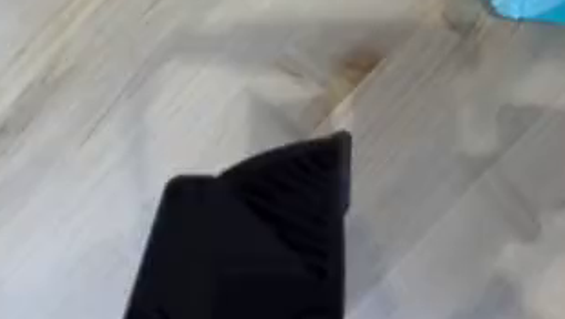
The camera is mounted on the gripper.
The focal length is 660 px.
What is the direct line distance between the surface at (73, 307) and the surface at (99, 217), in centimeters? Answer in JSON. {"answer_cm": 5.5}
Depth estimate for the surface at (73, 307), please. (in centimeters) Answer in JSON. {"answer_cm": 41.7}
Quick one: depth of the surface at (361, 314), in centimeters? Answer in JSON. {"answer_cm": 40.4}
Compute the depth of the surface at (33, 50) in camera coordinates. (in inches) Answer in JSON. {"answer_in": 16.0}
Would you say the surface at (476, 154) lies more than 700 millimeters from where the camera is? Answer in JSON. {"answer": false}
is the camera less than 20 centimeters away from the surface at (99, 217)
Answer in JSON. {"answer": false}
